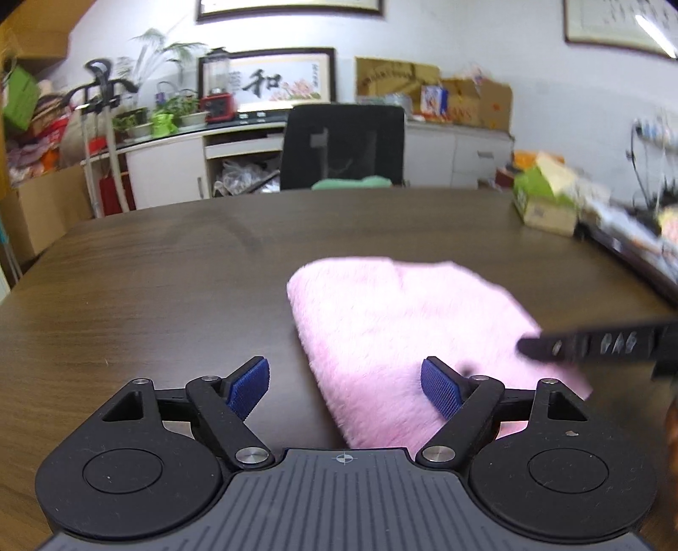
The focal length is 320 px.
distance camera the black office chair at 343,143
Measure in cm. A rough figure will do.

102 centimetres

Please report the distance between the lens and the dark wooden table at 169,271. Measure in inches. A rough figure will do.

12 inches

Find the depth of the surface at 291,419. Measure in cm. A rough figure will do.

17 centimetres

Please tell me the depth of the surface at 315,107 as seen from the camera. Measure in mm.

984 millimetres

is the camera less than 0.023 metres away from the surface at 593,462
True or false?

false

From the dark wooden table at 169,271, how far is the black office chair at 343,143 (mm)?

885 millimetres

